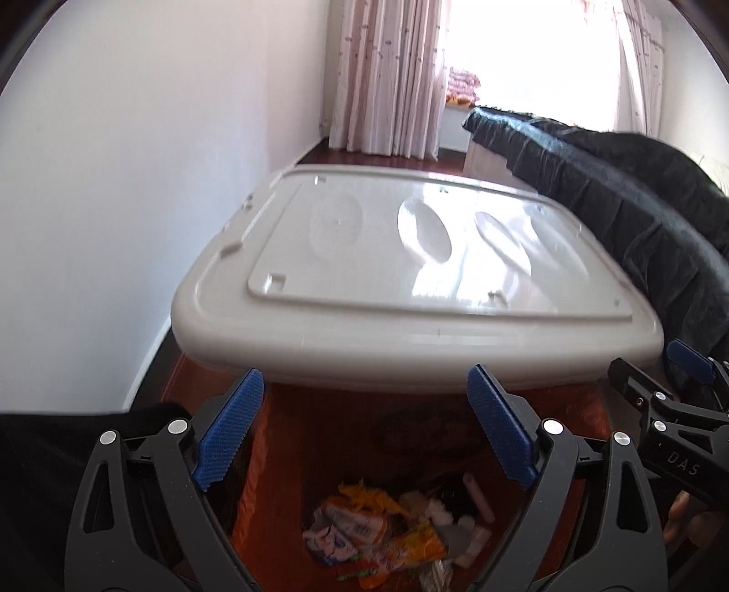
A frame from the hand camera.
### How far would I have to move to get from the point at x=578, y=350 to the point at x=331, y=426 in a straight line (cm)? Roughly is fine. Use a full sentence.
The 3D distance between the point at x=578, y=350 and the point at x=331, y=426 comes to 27 cm.

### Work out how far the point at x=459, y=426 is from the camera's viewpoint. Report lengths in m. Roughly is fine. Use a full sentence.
In camera coordinates, the point at x=459, y=426 has a depth of 0.28 m.

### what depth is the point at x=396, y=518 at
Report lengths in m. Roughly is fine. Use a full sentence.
The range from the camera to the point at x=396, y=518 is 0.34 m.

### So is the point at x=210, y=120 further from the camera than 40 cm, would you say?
yes

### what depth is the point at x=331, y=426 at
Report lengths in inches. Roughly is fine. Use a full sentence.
The camera sees the point at x=331, y=426 at a depth of 11 in.

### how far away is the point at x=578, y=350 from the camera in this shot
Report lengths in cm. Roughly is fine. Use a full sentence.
Seen from the camera, the point at x=578, y=350 lies at a depth of 22 cm.

